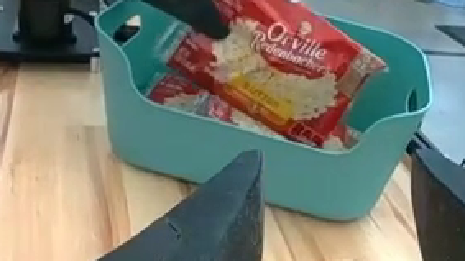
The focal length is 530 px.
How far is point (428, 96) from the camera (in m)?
0.42
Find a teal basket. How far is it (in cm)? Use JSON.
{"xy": [321, 183], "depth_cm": 41.1}
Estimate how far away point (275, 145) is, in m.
0.40
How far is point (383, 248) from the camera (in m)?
0.42
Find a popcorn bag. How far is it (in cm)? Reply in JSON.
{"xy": [288, 69], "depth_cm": 44.8}
